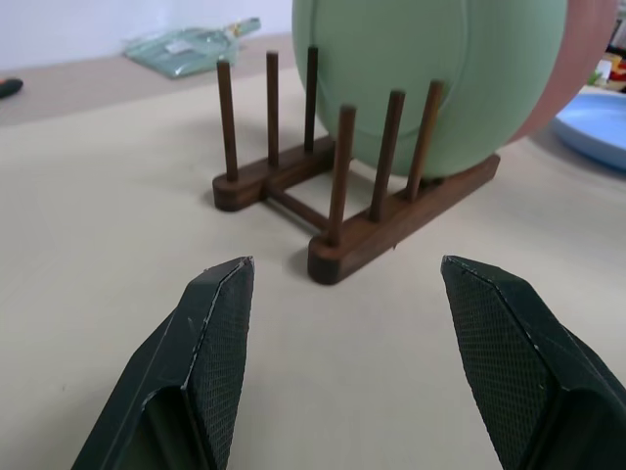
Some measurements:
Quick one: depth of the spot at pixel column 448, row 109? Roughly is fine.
Around 22 cm.

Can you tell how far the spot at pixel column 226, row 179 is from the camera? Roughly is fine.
27 cm or so.

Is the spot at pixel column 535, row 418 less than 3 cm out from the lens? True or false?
False

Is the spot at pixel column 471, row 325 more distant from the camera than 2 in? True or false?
True

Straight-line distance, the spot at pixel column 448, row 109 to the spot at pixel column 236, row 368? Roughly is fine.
I'd say 19 cm.

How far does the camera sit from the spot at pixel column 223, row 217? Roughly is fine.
The camera is 26 cm from the spot at pixel column 223, row 217.

